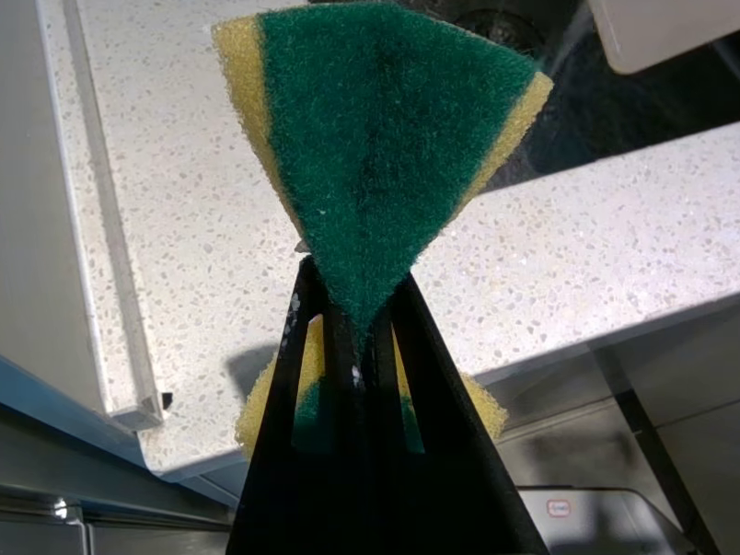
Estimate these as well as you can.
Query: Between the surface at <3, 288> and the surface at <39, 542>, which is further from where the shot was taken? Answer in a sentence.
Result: Of the surface at <39, 542> and the surface at <3, 288>, the more distant from the viewpoint is the surface at <39, 542>.
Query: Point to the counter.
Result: <630, 230>
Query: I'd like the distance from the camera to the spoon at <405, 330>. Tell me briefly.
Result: I can't find the spoon in this picture.
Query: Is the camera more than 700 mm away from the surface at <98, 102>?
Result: no
